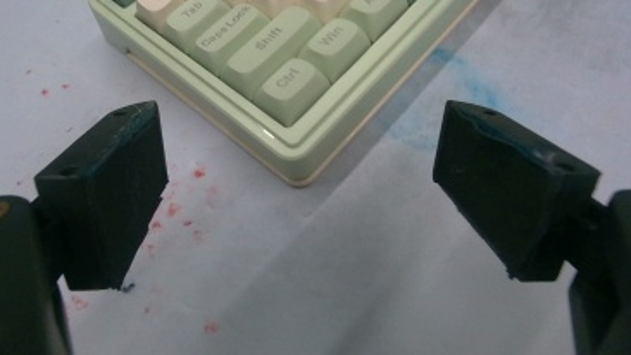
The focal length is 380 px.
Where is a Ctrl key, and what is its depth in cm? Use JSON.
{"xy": [295, 87], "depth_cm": 12.7}
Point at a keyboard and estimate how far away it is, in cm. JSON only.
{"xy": [285, 31], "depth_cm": 14.0}
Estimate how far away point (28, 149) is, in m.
0.18
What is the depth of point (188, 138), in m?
0.16
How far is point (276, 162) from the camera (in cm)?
13.3
